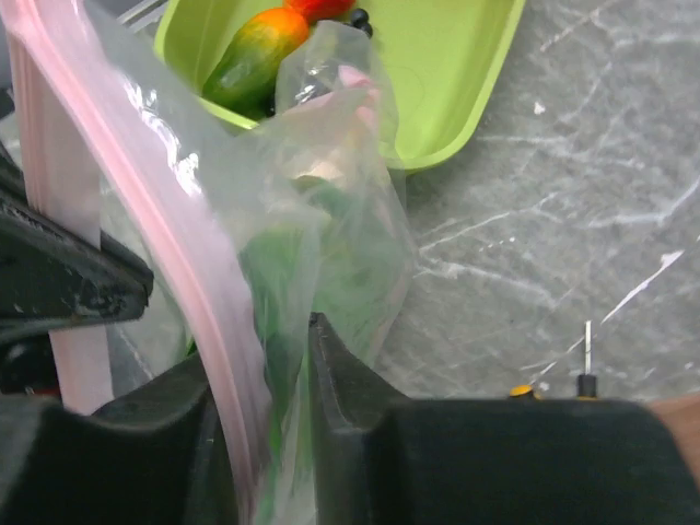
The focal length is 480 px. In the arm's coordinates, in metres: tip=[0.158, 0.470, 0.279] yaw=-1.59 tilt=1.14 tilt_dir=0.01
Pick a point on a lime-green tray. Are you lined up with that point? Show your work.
Lime-green tray: pixel (440, 41)
Going straight down, the gripper lands at: (316, 366)
Error right in the picture ≈ 0.126 m
Error up in the picture ≈ 0.313 m
Picture right, in the arm's axes = (cos(yaw), sin(yaw)) = (cos(-1.59), sin(-1.59)) = (-0.019, -1.000)
Picture up, in the arm's axes = (-sin(yaw), cos(yaw)) = (1.000, -0.019)
Move = error right * picture right + error up * picture up = 0.126 * (-0.019, -1.000) + 0.313 * (1.000, -0.019) = (0.311, -0.132) m
Target = tip + move = (0.158, 0.470) + (0.311, -0.132) = (0.469, 0.338) m
Length of the move = sqrt(0.311^2 + (-0.132)^2) = 0.338 m
Lined up (within 0.02 m)? 0.338 >= 0.02, so no
